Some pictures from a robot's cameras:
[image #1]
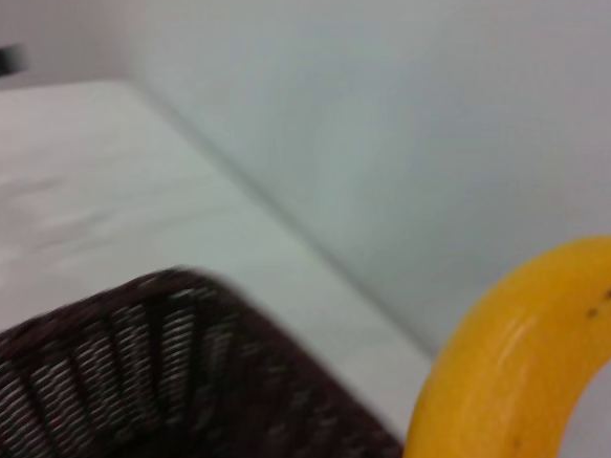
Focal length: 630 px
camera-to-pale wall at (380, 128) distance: 18 in
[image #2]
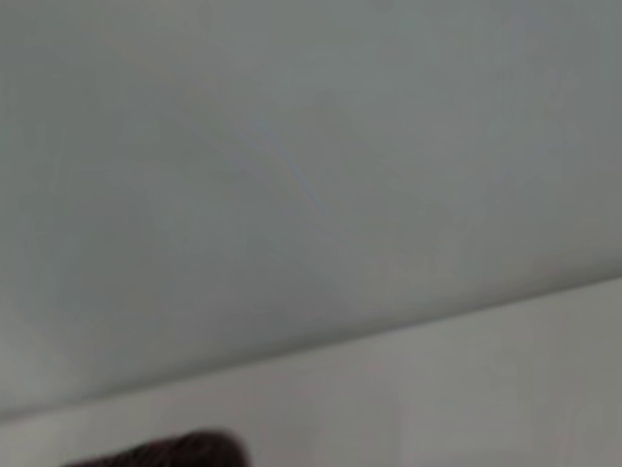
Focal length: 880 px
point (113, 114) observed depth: 19 in
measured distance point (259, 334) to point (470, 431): 7 in
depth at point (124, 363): 25 in
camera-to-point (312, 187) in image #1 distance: 21 in
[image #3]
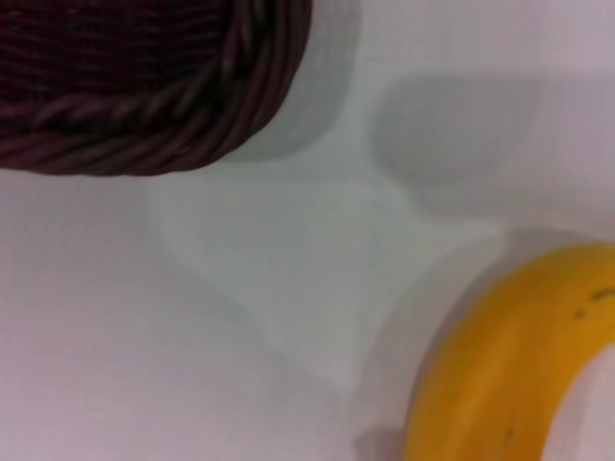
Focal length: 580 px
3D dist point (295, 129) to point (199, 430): 5 in
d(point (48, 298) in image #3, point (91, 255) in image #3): 1 in
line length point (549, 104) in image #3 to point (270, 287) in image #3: 6 in
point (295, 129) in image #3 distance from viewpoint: 10 in
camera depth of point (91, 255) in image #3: 10 in
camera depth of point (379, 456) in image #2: 20 in
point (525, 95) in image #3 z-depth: 10 in
